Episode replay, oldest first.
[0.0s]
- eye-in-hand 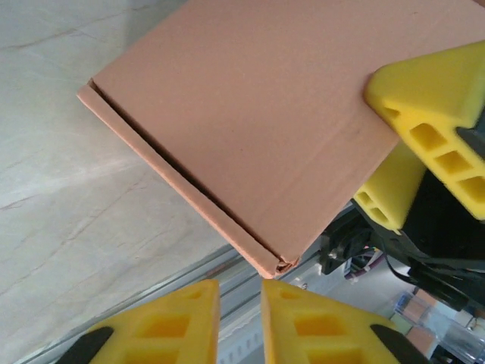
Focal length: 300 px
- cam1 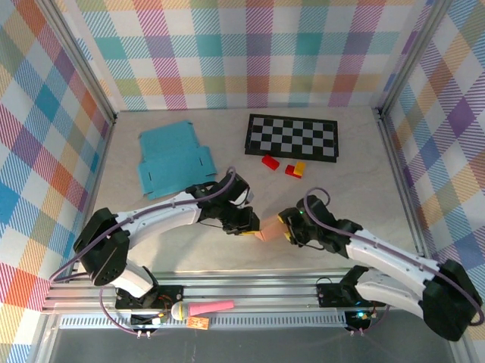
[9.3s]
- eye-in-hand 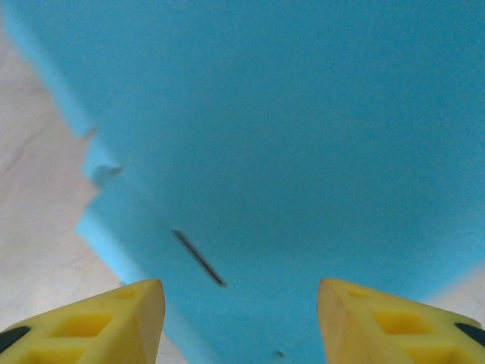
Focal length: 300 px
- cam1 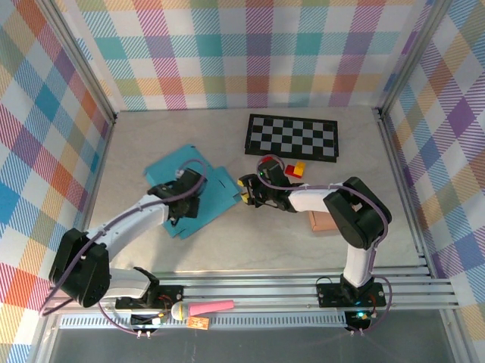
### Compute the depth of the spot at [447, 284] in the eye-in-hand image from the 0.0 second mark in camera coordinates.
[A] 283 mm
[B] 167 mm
A

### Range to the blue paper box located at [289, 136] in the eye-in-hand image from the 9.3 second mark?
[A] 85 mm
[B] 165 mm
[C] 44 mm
B

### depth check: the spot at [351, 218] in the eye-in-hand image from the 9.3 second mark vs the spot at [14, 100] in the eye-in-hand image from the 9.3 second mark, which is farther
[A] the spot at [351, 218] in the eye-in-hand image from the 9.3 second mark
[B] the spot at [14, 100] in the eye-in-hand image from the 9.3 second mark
B

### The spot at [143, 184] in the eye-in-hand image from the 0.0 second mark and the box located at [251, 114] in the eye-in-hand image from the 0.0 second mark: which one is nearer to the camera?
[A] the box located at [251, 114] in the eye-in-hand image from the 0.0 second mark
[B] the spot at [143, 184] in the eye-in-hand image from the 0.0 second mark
A

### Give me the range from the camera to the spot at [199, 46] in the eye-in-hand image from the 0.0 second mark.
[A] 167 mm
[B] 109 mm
B

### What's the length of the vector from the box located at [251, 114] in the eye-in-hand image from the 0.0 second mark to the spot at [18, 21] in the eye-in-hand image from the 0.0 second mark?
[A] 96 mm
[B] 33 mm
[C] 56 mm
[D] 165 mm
A

